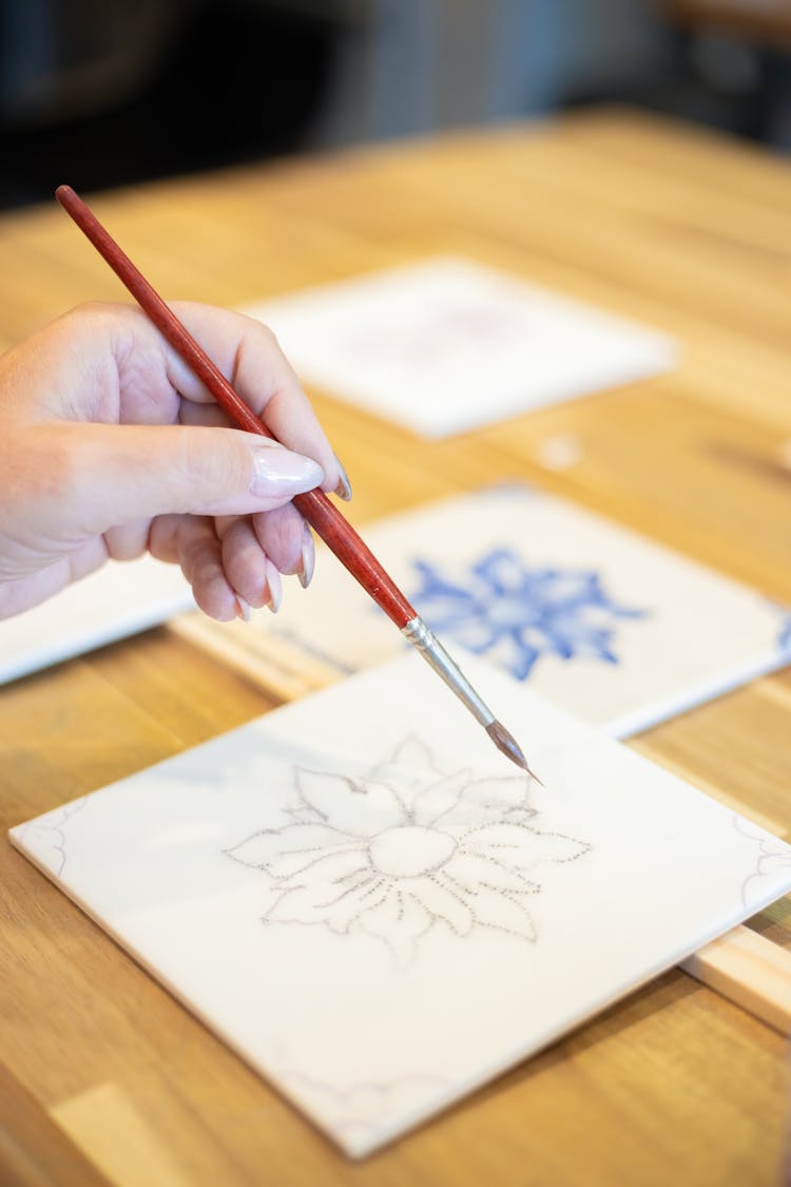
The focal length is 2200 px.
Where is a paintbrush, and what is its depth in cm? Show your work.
Pixel: (311, 499)
Opposite edges: (59, 190), (529, 769)
Apparent size = √((529 − 59)² + (769 − 190)²) = 746 px
Actual size ≈ 19.8 cm
Depth = focal length × actual size ÷ apparent size = 2200 × 19.8 ÷ 746 = 58.4 cm
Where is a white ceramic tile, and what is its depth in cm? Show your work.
Pixel: (456, 345)
Opposite edges: (246, 310), (673, 357)
Apparent size = √((673 − 246)² + (357 − 310)²) = 430 px
Actual size ≈ 17.8 cm
Depth = focal length × actual size ÷ apparent size = 2200 × 17.8 ÷ 430 = 91.1 cm
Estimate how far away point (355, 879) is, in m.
0.547
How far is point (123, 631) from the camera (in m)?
0.661
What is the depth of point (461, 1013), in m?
0.506
